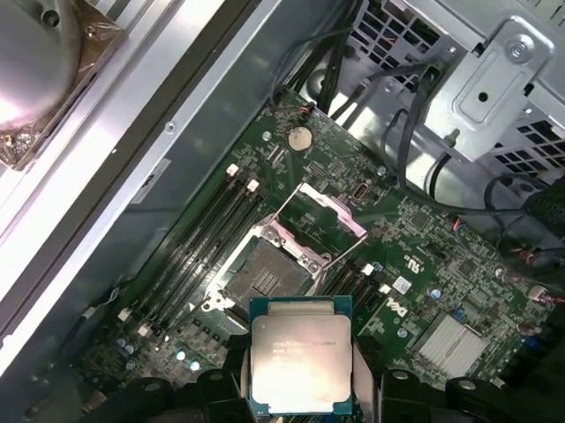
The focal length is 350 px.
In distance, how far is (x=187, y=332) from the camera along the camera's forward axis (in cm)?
29.8

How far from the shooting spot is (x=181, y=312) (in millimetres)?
300

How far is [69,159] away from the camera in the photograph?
319mm

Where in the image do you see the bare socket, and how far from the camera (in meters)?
(265, 278), 0.296 meters

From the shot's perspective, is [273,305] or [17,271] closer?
[273,305]

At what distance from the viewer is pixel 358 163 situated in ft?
0.97

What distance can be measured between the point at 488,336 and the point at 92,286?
32.0cm

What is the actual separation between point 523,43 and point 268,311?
0.733ft

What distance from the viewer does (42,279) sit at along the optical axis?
0.482 feet

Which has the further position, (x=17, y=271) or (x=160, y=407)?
(x=17, y=271)

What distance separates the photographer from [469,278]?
301mm

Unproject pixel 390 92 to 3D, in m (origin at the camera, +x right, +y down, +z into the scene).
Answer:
(0.096, -0.109, 0.308)

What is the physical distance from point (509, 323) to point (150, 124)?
1.076 ft

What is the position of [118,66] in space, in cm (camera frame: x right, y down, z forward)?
(-15.0, -13.7, 31.7)

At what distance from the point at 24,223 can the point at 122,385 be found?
174 mm

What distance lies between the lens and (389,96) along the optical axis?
12.16 inches

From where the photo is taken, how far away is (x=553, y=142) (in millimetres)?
235

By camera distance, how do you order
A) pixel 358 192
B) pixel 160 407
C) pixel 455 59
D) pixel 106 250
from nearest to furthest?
pixel 160 407, pixel 106 250, pixel 455 59, pixel 358 192
